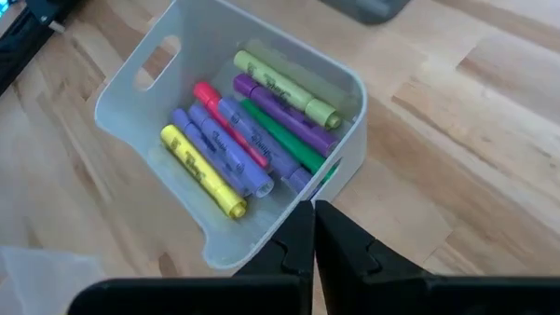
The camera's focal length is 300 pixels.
Operator: Which is nearest the camera out of the surface at (538,257) and the surface at (109,17)?
Robot: surface at (538,257)
Operator: From where the camera stands, is the surface at (90,212) or the surface at (280,109) closer?
Robot: surface at (280,109)
Operator: Work out how far the surface at (90,212) is from the surface at (294,52). Answer in m.
Robot: 0.292
Operator: Is the distance from the camera to the surface at (311,18) smaller than the distance from the camera to the surface at (33,170)? (Y/N)
Robot: Y.
Operator: Say the depth of the surface at (294,52). Answer in m.
Robot: 0.209
